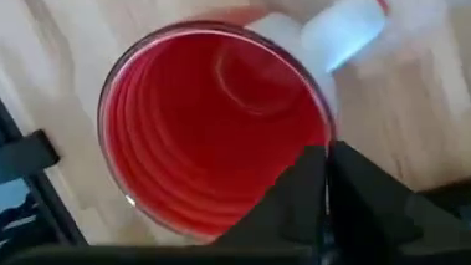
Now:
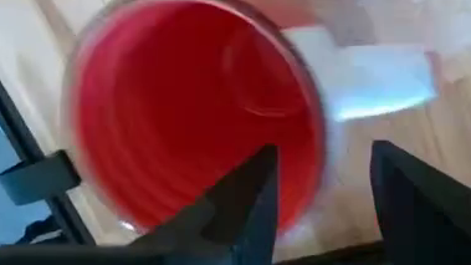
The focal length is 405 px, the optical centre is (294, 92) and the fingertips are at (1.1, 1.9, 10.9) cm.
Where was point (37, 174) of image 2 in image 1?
[15, 154]
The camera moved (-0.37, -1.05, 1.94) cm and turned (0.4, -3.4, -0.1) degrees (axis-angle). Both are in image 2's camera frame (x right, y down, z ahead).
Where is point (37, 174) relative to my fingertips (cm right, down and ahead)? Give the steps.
Same point in image 1: (15, 154)
Lens distortion: small
With the camera's turn undone = (15, 154) rotated by (-0.4, 3.4, 0.1) degrees = (49, 154)
Parallax in y = 154 - 174 = -20 px
Pixels from centre = 154 - 92 = 62 px
Depth = (focal length * move down - pixels from centre * move ahead) / parallax = (405 * (-1.05) - 62 * 1.94) / (-20) = (-425.25 - 120.28) / (-20) = -545.53 / (-20) = 27.3 cm
Right of the camera: about -17.5 cm
Down from the camera: about 5.6 cm
Offset = (right, down, depth) - fingertips = (-17.5, 5.6, 27.3) - (1.1, 1.9, 10.9) = (-18.6, 3.7, 16.4) cm
If I closed now, would that point be between the fingertips? no
